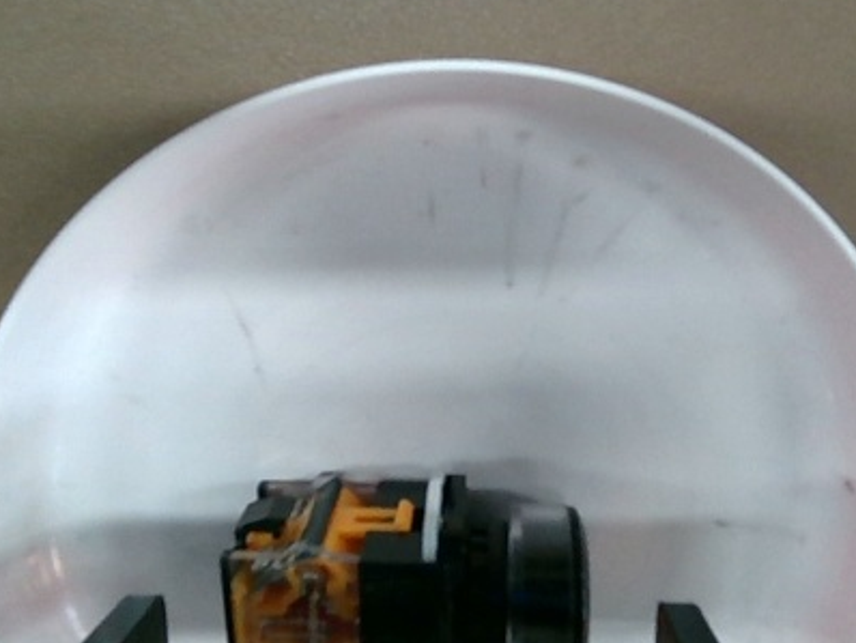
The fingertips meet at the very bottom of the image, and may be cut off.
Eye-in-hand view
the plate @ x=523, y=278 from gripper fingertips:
7 centimetres
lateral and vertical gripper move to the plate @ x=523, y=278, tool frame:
2 centimetres to the right / 7 centimetres up
